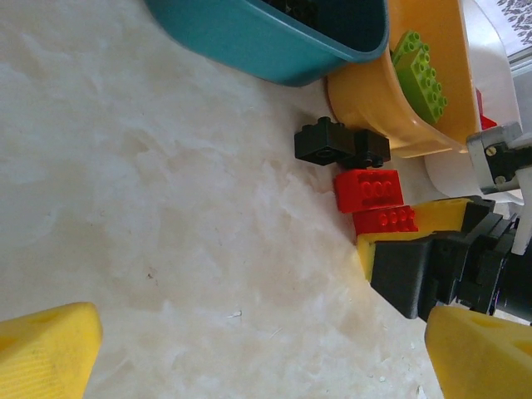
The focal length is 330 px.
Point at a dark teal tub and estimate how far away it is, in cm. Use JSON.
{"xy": [246, 35], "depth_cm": 17.3}
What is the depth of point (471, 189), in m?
0.351
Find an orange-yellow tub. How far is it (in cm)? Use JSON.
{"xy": [366, 97], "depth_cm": 24.4}
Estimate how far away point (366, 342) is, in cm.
25.7
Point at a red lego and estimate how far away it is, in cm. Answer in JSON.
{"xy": [362, 190], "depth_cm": 25.0}
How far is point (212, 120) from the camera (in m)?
0.204
